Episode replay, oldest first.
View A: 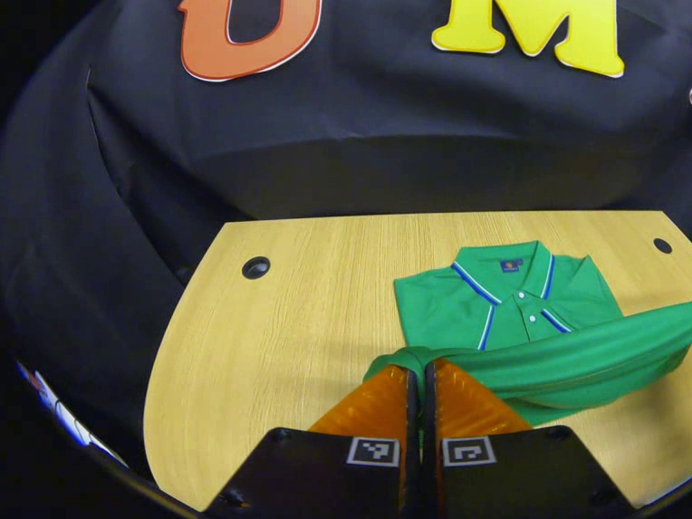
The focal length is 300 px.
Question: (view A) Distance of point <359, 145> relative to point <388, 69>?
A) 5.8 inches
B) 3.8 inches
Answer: A

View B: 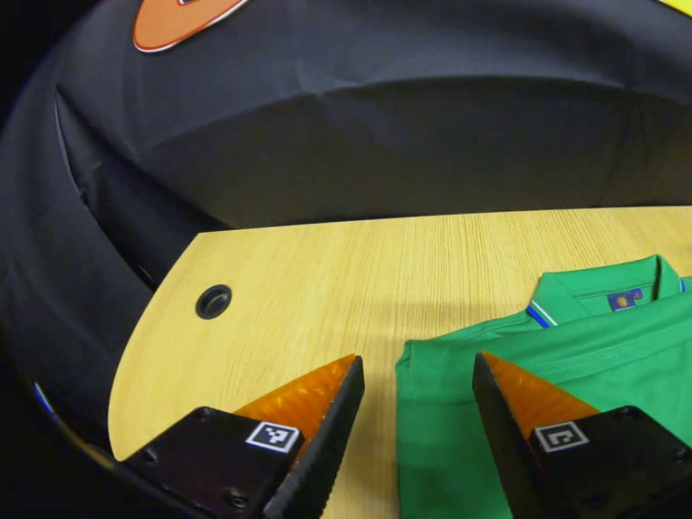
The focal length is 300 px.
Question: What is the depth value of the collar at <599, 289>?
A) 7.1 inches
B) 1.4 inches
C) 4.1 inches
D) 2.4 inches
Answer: A

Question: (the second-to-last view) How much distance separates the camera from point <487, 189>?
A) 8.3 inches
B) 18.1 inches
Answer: B

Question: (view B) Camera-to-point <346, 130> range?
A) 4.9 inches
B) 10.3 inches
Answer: B

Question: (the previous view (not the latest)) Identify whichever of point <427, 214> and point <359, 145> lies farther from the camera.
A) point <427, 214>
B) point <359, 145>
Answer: A

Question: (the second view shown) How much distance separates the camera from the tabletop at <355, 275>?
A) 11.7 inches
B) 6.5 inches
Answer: A

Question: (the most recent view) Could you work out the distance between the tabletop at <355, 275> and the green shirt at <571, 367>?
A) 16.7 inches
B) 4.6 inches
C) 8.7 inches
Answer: C

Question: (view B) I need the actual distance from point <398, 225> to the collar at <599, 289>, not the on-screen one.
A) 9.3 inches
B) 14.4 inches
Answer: A

